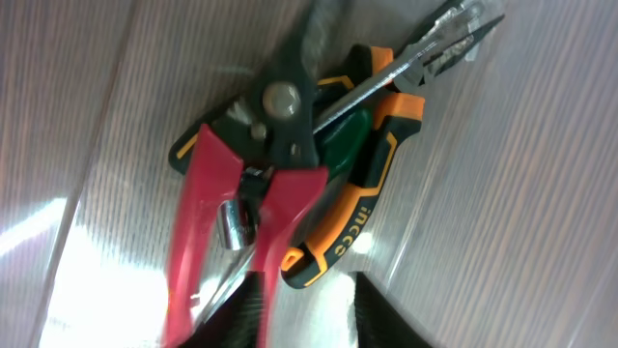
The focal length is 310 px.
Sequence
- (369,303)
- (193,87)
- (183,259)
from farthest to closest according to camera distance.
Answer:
(193,87), (183,259), (369,303)

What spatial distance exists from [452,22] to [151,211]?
0.167 metres

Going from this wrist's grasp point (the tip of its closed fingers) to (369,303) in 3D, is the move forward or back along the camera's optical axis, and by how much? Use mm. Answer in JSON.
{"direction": "back", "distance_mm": 22}

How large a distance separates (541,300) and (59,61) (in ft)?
0.991

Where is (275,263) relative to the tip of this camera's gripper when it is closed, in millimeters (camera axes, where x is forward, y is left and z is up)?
(28, 12, -1)

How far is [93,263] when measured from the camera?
13.9 cm

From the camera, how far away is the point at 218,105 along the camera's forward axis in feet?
0.453

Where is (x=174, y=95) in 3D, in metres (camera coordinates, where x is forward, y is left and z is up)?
(0.133, 0.058, 0.034)

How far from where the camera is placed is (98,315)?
0.145 meters

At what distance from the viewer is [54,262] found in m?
0.136

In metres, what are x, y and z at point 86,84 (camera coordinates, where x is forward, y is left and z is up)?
(0.125, 0.090, 0.036)

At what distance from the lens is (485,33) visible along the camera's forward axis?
15.4 centimetres

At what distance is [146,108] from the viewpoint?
0.433ft

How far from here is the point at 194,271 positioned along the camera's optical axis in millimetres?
117

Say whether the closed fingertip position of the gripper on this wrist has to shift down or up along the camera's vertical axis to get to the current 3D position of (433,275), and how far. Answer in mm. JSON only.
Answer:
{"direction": "down", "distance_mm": 26}

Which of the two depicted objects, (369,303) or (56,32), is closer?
(369,303)

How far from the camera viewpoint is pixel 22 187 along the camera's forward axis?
0.127 m

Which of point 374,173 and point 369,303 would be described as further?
point 374,173

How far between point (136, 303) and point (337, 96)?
13.4 cm

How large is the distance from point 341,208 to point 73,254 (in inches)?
4.71

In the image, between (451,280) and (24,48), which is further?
(451,280)

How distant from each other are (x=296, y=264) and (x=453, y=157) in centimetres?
10.4

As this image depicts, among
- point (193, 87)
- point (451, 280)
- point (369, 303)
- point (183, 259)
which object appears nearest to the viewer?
point (369, 303)

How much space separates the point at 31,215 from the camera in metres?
0.130

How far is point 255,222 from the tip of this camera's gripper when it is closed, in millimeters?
42

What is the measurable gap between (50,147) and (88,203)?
0.027 metres

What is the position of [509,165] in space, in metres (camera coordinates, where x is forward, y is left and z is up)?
(0.183, -0.118, 0.005)
